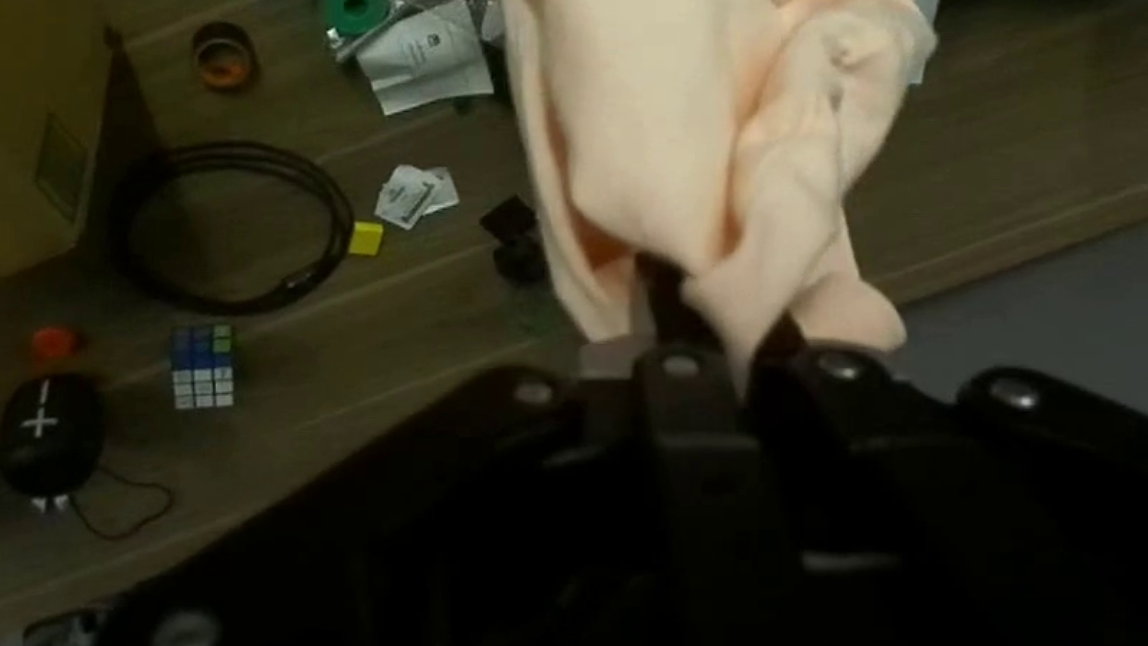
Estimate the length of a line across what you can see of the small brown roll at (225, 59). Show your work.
Physical size ≈ 6.3 cm
Endpoints: (214, 20), (235, 92)
Size in the image = √((235 − 214)² + (92 − 20)²) = 75 px
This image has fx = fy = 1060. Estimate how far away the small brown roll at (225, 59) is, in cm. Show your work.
Depth = focal length × physical size ÷ size in the image = 1060 × 6.3 ÷ 75 = 89.0 cm
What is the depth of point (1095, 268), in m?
1.318
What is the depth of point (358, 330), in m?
1.109
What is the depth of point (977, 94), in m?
1.076
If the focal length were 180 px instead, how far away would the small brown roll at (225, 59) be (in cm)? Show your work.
Depth = focal length × physical size ÷ size in the image = 180 × 6.3 ÷ 75 = 15.1 cm
